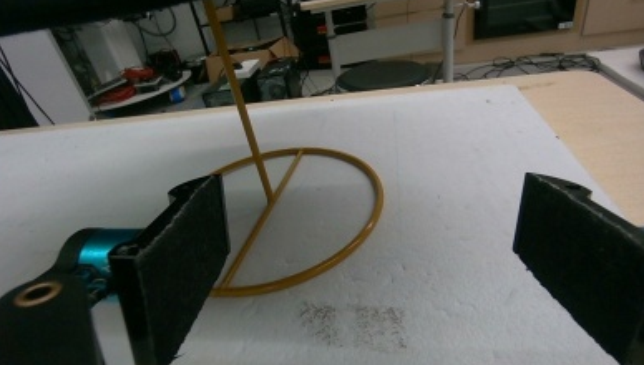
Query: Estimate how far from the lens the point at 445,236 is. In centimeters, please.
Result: Approx. 21.3 cm
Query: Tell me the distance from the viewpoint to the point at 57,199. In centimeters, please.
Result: Approx. 34.1 cm
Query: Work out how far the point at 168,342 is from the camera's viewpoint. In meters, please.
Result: Approx. 0.074 m
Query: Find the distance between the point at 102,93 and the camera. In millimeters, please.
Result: Approx. 2610 mm
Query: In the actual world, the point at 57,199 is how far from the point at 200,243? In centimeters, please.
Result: Approx. 33.4 cm
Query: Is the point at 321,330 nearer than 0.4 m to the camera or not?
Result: Yes
